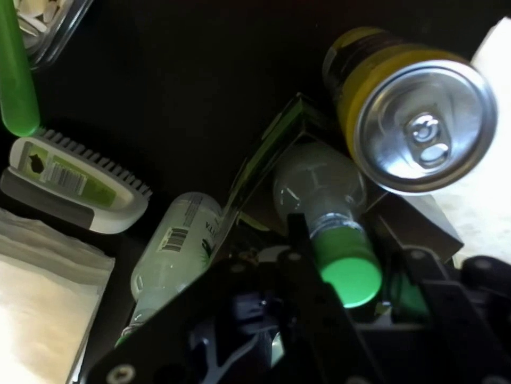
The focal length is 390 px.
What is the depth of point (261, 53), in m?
0.28
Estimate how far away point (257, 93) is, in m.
0.29
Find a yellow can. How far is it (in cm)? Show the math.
Pixel: (413, 97)
Opposite edges: (380, 184), (426, 46)
Span in pixels = √((426 − 380)² + (184 − 46)²) = 145 px
Actual span ≈ 5.7 cm
Distance from the camera = focal length × actual span / span in pixels = 390 × 5.7 / 145 = 15.3 cm
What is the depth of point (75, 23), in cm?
21.7
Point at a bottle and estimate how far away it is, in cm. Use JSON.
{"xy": [320, 191], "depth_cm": 17.2}
